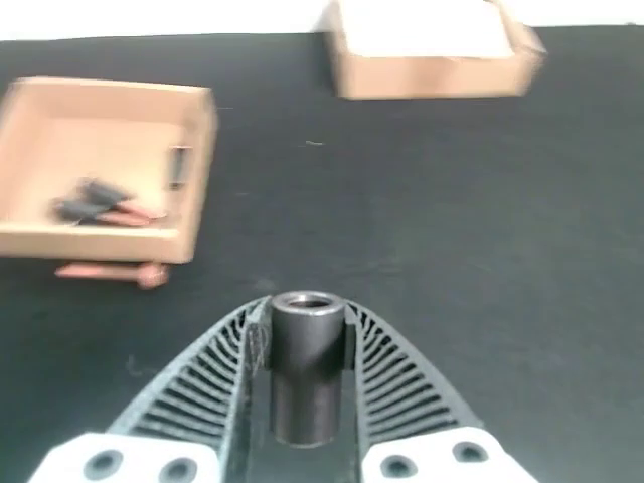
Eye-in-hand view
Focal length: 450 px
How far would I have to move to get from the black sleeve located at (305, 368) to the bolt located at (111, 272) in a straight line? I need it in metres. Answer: approximately 0.273 meters
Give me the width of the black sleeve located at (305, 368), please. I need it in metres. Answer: approximately 0.021 meters
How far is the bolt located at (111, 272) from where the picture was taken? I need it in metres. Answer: approximately 0.342 meters
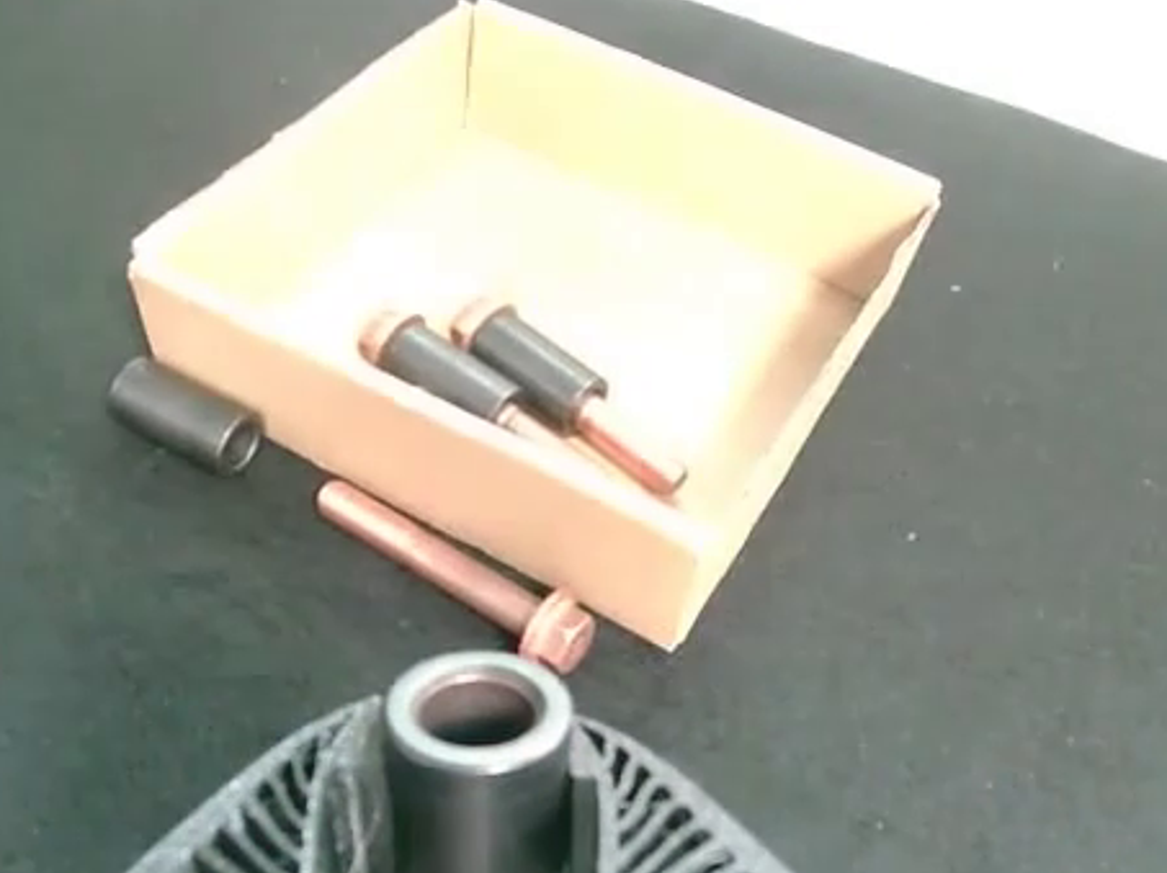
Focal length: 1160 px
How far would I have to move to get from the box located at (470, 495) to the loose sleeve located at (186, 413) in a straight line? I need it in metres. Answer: approximately 0.075 meters
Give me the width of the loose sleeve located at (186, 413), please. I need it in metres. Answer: approximately 0.017 meters
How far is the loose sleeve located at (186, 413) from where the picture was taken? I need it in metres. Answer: approximately 0.283 meters
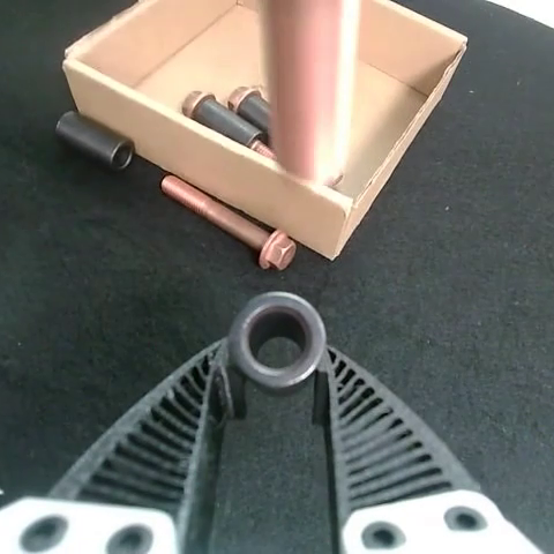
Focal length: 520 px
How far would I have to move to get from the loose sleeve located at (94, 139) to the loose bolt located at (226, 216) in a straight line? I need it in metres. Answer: approximately 0.076 meters
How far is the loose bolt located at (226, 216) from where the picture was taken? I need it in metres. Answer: approximately 0.249 meters
